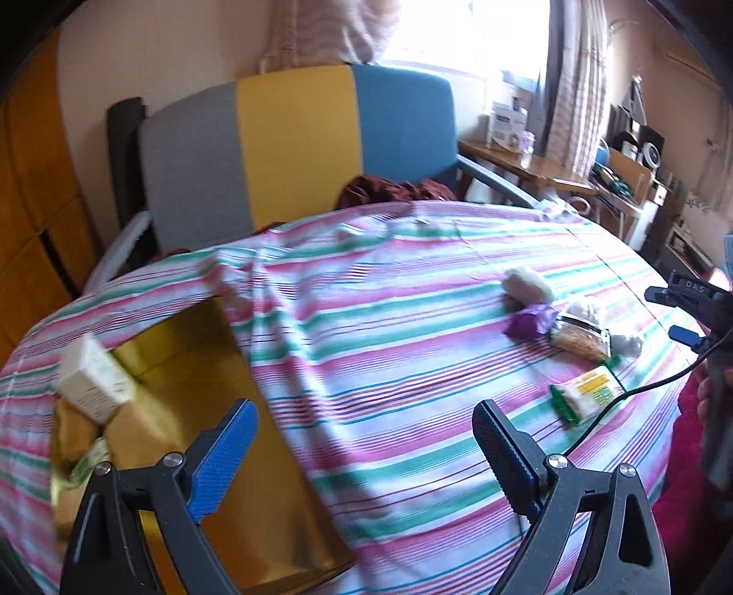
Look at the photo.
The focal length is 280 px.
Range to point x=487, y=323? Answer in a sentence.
It's 31.9 cm away.

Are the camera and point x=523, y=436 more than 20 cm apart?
No.

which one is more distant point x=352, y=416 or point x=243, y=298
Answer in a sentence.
It's point x=243, y=298.

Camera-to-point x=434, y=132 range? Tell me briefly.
Roughly 81.6 cm.

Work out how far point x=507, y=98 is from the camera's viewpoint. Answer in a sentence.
Point x=507, y=98 sits about 98.7 cm away.

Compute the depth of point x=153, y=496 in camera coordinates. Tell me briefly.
Looks like 4.7 cm.

